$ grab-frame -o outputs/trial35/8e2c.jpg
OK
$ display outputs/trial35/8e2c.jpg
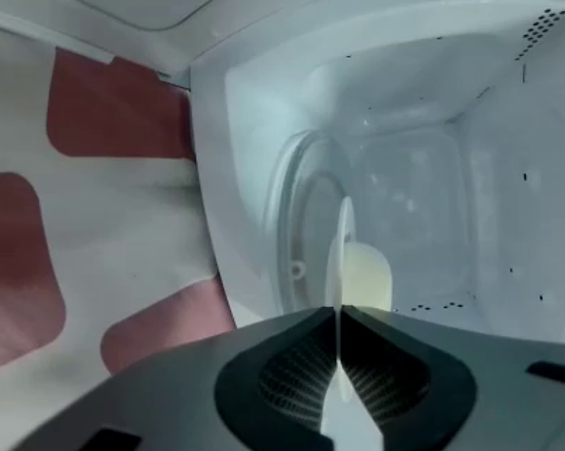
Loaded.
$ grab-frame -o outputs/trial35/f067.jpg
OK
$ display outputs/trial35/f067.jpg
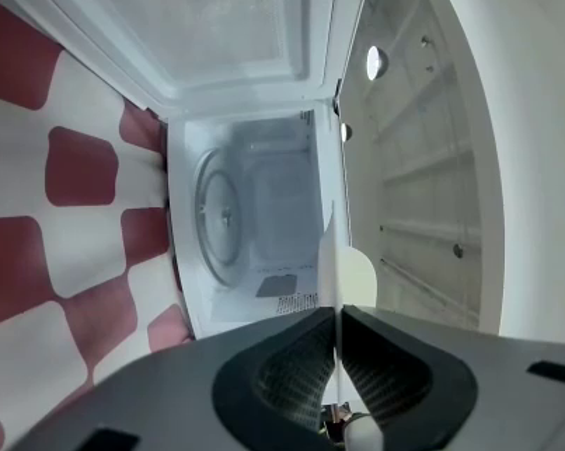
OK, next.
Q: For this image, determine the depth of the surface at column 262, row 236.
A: ~20.6 inches
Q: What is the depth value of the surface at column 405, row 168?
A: ~137.7 inches
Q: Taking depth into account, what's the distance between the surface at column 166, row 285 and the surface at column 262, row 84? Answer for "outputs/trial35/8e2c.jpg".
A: ~4.8 inches
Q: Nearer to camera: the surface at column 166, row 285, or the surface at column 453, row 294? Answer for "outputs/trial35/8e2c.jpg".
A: the surface at column 166, row 285
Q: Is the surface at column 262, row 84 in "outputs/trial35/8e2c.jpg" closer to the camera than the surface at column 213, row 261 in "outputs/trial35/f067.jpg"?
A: yep
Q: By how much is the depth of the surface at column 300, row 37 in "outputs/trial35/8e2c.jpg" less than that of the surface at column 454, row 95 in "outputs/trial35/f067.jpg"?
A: 70.0 inches
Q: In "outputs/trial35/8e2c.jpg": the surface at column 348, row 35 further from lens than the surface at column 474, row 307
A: nope
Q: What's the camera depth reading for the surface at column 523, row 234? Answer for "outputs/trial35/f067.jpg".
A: ~31.9 inches
